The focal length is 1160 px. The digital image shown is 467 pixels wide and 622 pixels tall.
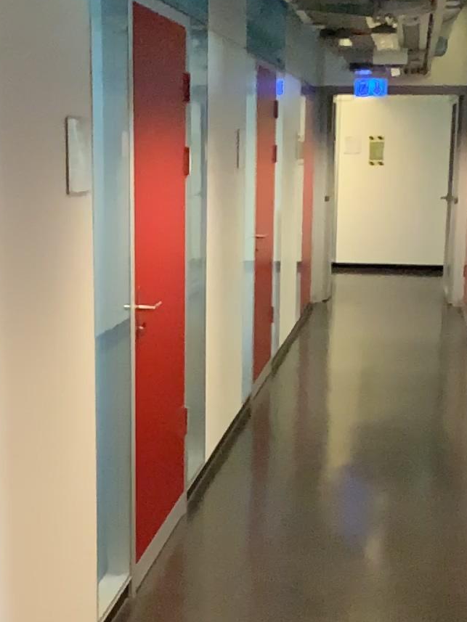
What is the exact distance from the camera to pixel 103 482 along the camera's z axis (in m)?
3.99

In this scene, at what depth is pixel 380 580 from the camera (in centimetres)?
433

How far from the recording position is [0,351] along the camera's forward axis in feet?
9.01

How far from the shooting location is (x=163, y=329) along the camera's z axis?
481 cm

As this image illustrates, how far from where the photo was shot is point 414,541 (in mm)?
4743

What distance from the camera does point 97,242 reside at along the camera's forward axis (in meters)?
3.84
